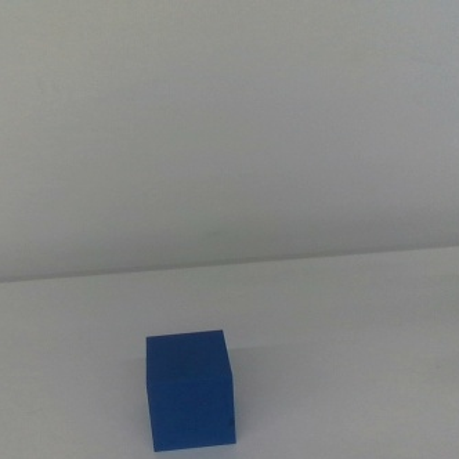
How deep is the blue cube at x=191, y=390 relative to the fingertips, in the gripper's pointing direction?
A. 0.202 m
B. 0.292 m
A
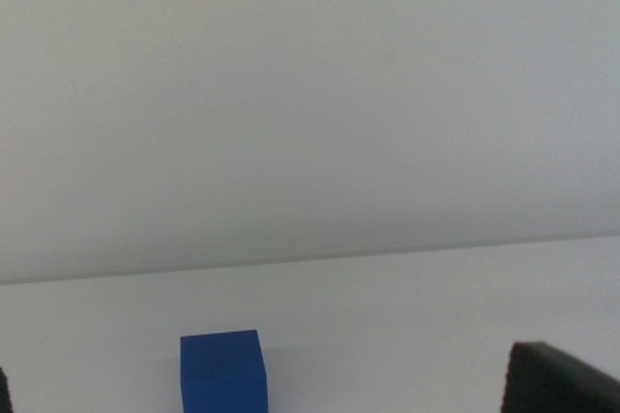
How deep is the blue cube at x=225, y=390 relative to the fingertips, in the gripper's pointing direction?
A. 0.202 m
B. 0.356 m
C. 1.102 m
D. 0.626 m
A
